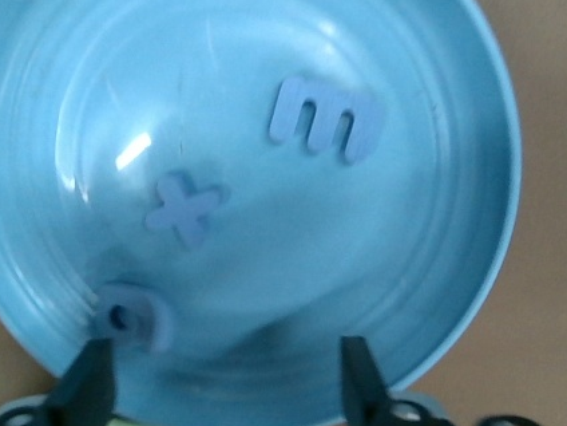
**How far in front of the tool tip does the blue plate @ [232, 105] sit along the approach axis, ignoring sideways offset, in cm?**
3.9

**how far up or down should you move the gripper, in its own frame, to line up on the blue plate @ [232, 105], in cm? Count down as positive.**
-7.9

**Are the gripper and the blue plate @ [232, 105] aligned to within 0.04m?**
Nope

